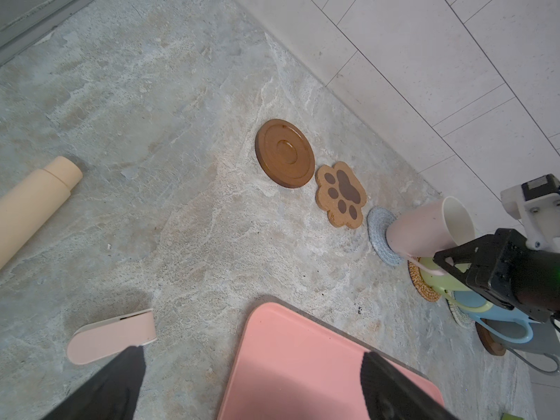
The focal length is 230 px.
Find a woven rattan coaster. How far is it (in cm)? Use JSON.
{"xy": [421, 283], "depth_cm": 45.8}
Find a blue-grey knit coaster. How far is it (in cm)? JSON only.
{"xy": [378, 232], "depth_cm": 43.6}
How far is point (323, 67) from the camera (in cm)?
50.0
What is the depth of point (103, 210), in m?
0.238
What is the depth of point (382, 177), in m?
0.503
